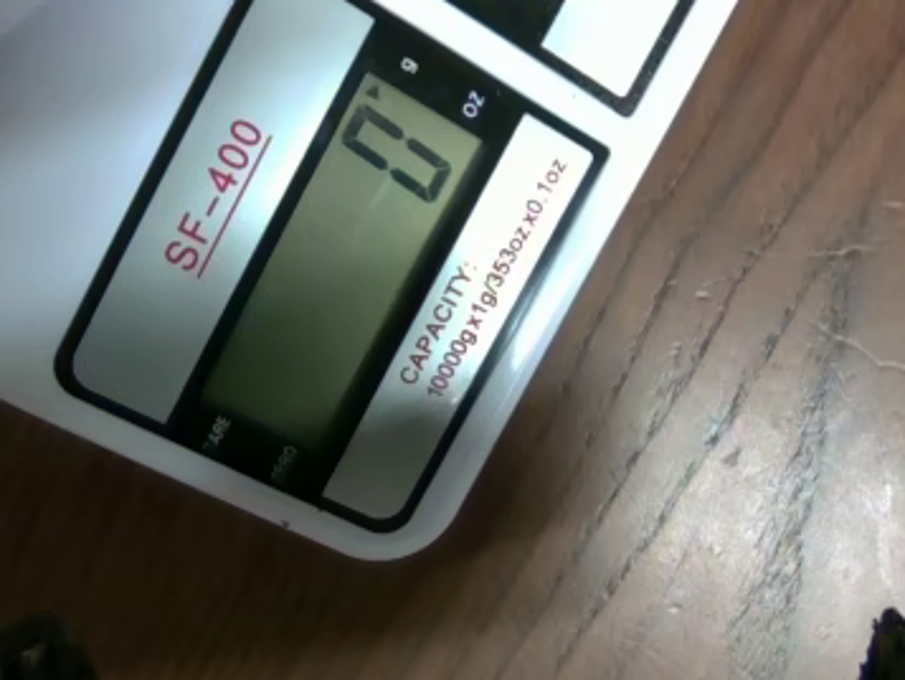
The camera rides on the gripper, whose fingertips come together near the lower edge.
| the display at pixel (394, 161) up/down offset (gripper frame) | 5cm up |
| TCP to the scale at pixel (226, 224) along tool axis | 4cm |
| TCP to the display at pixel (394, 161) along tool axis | 5cm |
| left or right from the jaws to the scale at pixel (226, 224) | left |
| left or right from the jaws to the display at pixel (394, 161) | left |
